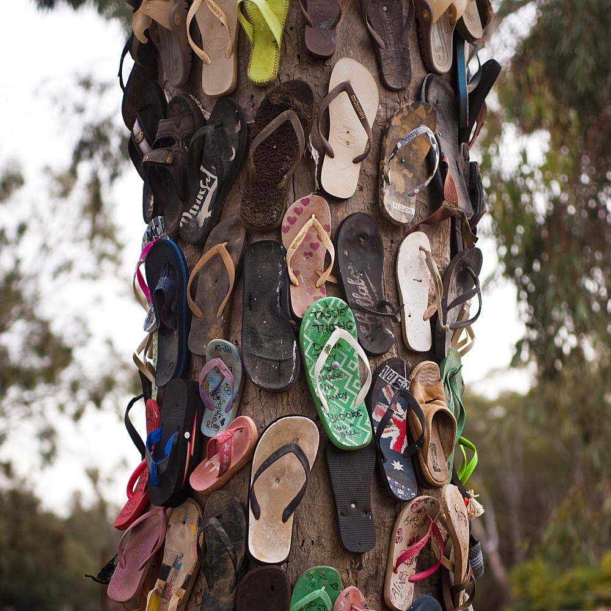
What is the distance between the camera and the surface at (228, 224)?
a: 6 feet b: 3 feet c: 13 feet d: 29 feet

a

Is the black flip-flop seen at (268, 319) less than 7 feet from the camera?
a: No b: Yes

b

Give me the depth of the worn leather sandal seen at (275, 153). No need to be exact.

6 feet

